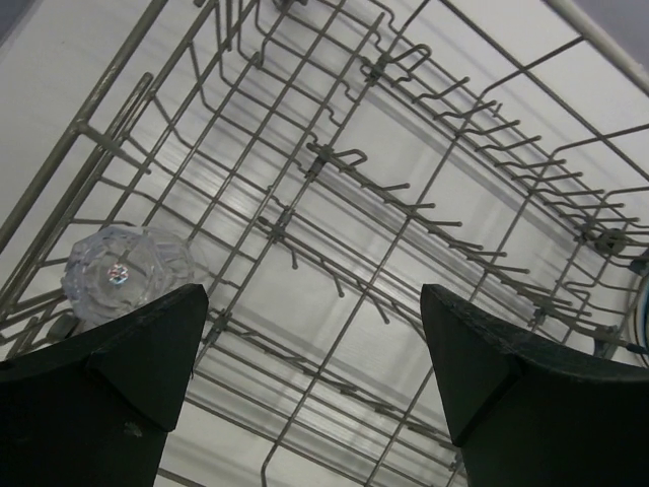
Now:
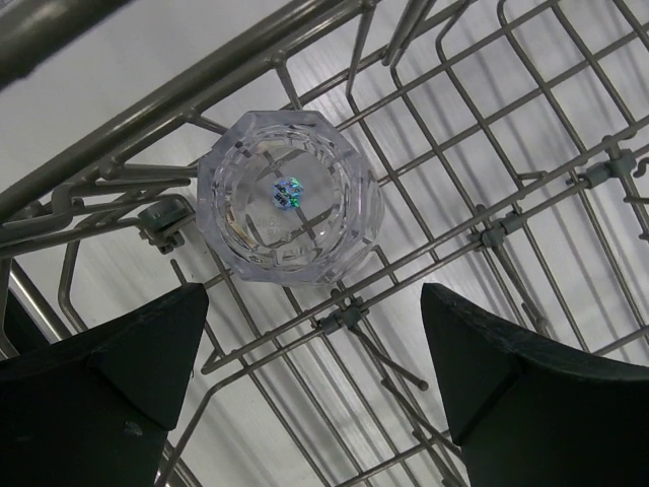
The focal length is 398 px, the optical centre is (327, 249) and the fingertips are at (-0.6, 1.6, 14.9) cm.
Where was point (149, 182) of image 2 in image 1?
[40, 306]
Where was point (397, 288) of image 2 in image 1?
[241, 289]
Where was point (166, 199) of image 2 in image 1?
[61, 314]
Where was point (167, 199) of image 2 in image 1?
[62, 314]
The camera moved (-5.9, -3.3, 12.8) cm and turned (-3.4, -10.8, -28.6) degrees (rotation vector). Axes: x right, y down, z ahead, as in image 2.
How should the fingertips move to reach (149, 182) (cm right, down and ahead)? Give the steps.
In image 1: (40, 306)
Lens distortion: small
Without the rotation = (40, 306) rotated by (3.4, 10.8, 28.6) degrees = (151, 166)
Disparity in y = 166 - 182 = -16 px
Pixels from centre = 166 - 249 = -83 px
Depth = (focal length * move down - pixels from centre * move ahead) / disparity = (398 * (-3.3) - (-83) * 12.8) / (-16) = (-1313.4 - (-1062.4)) / (-16) = -251 / (-16) = 15.7 cm
Right of the camera = (x - centre x) * depth / focal length = (149 - 327) * 15.7 / 398 = -7.0 cm
Down from the camera = (y - centre y) * depth / focal length = (182 - 249) * 15.7 / 398 = -2.6 cm
Offset = (right, down, depth) - fingertips = (-7.0, -2.6, 15.7) - (-0.6, 1.6, 14.9) = (-6.4, -4.2, 0.8) cm
Would closing now pinch that exact spot? no
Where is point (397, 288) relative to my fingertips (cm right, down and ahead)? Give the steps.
In image 1: (241, 289)
Lens distortion: small
Without the rotation = (241, 289) rotated by (3.4, 10.8, 28.6) degrees = (312, 239)
Disparity in x = 312 - 397 = -85 px
Pixels from centre = 312 - 327 = -15 px
Depth = (focal length * move right - pixels from centre * move ahead) / disparity = (398 * (-5.9) - (-15) * 12.8) / (-85) = (-2348.2 - (-192)) / (-85) = -2156.2 / (-85) = 25.4 cm
Right of the camera = (x - centre x) * depth / focal length = (397 - 327) * 25.4 / 398 = 4.5 cm
Down from the camera = (y - centre y) * depth / focal length = (288 - 249) * 25.4 / 398 = 2.5 cm
Offset = (right, down, depth) - fingertips = (4.5, 2.5, 25.4) - (-0.6, 1.6, 14.9) = (5.1, 0.9, 10.5) cm
Would closing now pinch that exact spot? no
